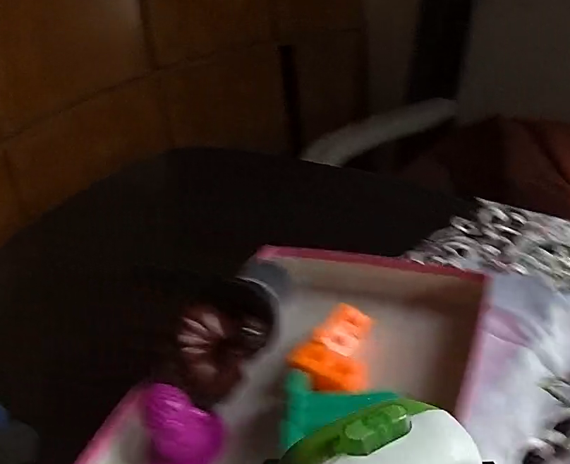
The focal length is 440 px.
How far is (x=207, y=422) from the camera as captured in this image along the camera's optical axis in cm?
23.4

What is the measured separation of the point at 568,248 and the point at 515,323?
125mm

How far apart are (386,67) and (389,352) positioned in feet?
4.46

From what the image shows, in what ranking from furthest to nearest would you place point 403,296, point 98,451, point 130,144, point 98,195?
point 130,144, point 98,195, point 403,296, point 98,451

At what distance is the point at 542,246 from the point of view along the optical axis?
34.9 centimetres

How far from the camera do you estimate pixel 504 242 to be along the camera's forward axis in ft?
1.19

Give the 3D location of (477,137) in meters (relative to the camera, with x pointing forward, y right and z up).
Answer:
(0.795, 0.365, 0.206)

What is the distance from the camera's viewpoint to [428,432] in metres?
0.08

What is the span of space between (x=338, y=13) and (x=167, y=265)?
3.882 feet

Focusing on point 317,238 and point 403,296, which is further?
point 317,238

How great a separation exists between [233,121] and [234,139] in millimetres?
53

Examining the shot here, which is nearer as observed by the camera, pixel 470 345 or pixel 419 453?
pixel 419 453

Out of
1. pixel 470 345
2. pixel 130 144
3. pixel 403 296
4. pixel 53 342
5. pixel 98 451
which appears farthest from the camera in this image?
pixel 130 144

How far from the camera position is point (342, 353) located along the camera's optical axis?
0.26 m

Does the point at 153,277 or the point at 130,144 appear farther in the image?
the point at 130,144

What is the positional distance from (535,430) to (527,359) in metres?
0.06

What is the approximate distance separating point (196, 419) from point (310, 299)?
0.15m

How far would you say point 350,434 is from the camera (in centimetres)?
8.3

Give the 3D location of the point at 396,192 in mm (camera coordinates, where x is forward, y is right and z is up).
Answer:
(511, 131, 50)

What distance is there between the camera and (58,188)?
0.88 m

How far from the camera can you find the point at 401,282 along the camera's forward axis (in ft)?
1.05

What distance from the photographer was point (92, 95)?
0.89 meters

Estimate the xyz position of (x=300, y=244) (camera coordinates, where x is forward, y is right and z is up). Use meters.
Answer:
(0.434, 0.015, -0.013)
